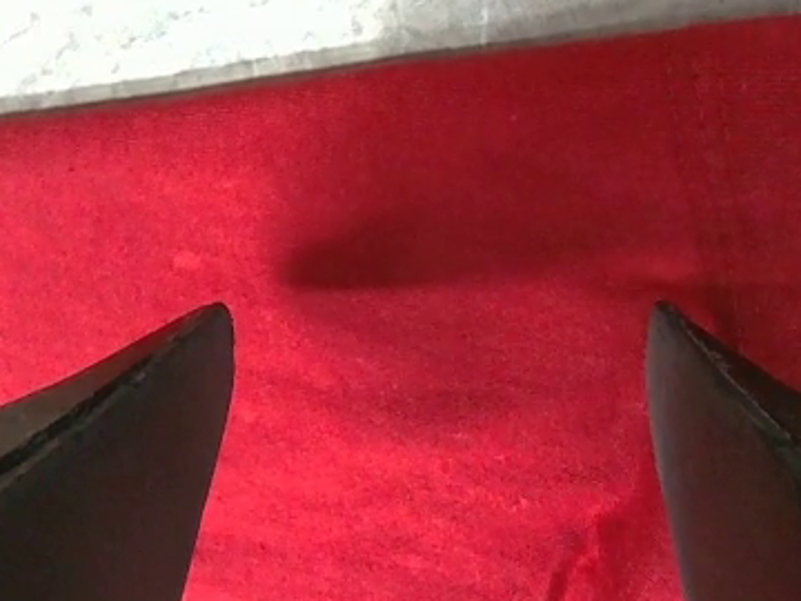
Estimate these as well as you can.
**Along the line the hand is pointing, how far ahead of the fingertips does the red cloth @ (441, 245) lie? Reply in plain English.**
Measured along the approach axis, the fingertips are short of the red cloth by 1 centimetre.

